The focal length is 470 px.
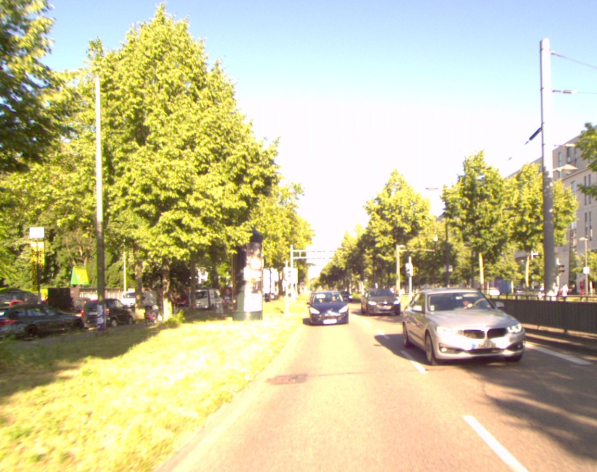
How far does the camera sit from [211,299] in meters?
39.8

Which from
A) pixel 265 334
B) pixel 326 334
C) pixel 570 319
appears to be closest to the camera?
pixel 570 319

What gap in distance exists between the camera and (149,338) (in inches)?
599

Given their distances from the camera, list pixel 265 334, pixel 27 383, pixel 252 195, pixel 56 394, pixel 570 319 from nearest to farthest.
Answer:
pixel 56 394 < pixel 27 383 < pixel 570 319 < pixel 265 334 < pixel 252 195

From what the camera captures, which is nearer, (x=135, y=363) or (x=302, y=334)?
(x=135, y=363)

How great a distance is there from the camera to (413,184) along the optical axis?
127 ft

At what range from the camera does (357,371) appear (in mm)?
9479

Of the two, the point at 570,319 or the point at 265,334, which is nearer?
the point at 570,319

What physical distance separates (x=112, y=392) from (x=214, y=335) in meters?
8.49

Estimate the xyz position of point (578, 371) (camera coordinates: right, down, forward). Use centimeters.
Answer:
(526, 249, 811)

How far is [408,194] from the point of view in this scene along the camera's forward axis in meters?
37.5

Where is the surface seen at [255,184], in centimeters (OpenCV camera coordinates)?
(-148, -190, 1885)

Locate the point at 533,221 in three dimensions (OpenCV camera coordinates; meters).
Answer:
(19.96, -1.25, 38.30)

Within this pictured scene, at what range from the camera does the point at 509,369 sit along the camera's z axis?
28.2 feet

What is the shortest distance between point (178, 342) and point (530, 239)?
32.7m

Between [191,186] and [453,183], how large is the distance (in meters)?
9.87

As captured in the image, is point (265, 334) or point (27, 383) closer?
point (27, 383)

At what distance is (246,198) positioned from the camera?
18.8m

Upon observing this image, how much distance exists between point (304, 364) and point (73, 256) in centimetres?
5573

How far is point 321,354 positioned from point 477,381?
516 centimetres

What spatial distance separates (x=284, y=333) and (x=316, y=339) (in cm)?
125

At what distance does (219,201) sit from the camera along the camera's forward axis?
15191 millimetres

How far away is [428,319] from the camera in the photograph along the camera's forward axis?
10185 millimetres
